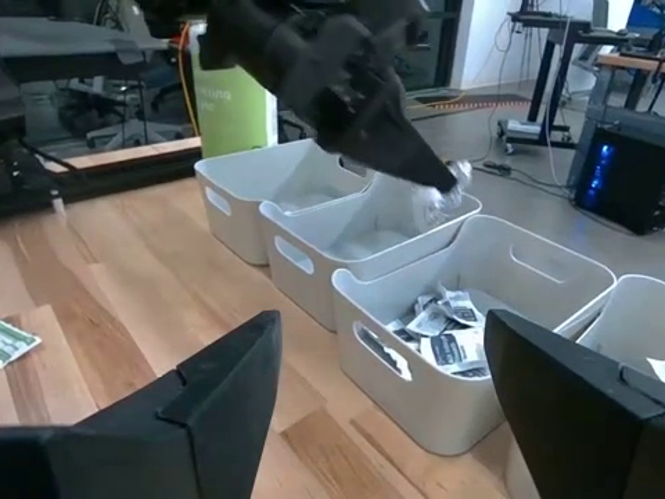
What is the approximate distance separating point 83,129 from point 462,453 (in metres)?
3.79

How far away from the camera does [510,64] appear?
4636mm

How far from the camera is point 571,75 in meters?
3.91

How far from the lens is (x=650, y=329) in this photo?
0.34 metres

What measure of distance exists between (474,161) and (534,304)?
316.0 cm

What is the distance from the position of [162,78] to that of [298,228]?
345.0cm

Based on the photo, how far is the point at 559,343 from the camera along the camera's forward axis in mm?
83

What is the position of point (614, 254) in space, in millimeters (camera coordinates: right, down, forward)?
(1418, 25, 2196)

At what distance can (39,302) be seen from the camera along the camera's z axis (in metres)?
0.42

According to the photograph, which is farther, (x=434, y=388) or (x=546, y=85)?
(x=546, y=85)

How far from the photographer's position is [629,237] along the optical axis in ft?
7.71

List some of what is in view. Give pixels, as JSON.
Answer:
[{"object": "held packet", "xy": [438, 200]}]

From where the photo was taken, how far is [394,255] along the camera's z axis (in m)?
0.37

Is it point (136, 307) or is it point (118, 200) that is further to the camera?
point (118, 200)

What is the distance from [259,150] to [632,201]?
2.52 m

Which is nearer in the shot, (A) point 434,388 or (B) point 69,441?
(B) point 69,441

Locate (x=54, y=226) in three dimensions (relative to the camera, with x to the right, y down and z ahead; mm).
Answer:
(-334, -27, 551)

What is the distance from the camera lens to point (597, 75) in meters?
2.87
